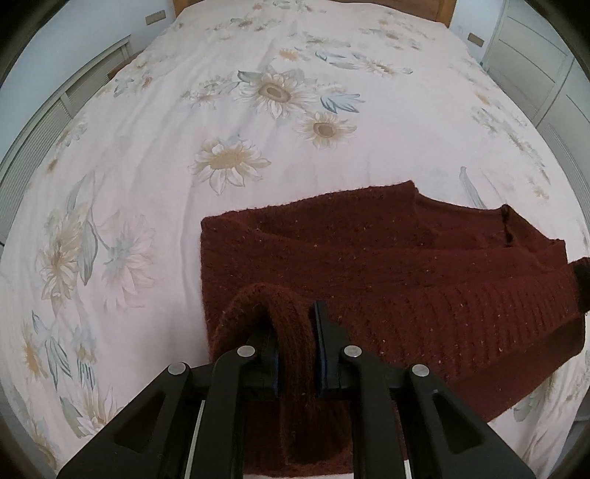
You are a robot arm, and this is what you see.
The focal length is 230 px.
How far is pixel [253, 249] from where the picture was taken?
15.2cm.
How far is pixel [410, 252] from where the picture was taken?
16.4cm.
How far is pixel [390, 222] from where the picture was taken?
17.5cm.
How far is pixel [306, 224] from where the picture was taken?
16.9cm.
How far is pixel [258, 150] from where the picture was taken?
22.3cm.
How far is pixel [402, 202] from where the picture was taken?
18.3cm.
